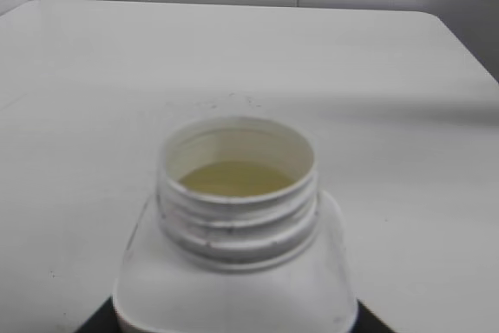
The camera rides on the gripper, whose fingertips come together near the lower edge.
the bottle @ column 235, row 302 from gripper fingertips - 31mm
